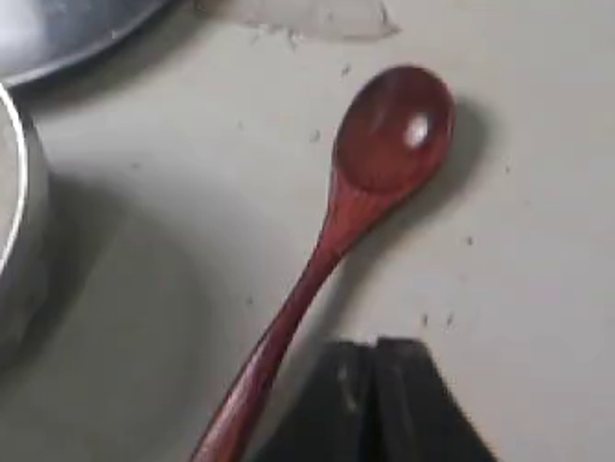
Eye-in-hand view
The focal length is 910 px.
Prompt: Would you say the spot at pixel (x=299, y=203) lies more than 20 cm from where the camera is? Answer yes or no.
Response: Yes

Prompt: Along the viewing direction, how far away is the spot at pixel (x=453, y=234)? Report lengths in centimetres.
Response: The camera is 30.0 cm from the spot at pixel (x=453, y=234).

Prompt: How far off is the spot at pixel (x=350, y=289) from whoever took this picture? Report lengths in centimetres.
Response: The spot at pixel (x=350, y=289) sits about 30.1 cm away.

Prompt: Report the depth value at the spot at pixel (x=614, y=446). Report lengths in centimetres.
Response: It's roughly 26.4 cm from the lens.

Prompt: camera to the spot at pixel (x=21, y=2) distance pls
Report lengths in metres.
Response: Its depth is about 0.383 m.

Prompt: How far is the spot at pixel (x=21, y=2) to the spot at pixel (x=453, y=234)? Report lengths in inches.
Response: Best guess: 8.3 in.

